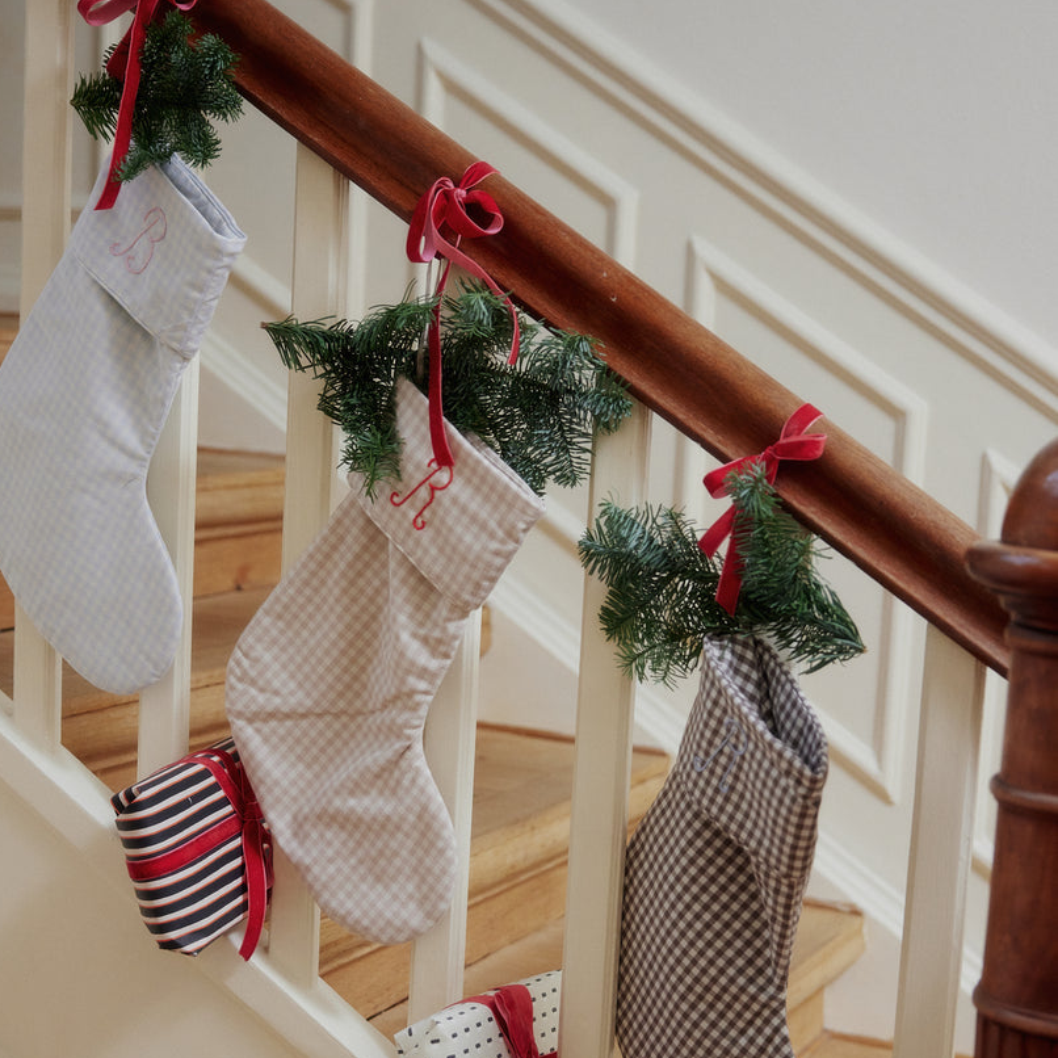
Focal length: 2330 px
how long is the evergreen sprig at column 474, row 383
close to 0.27 metres
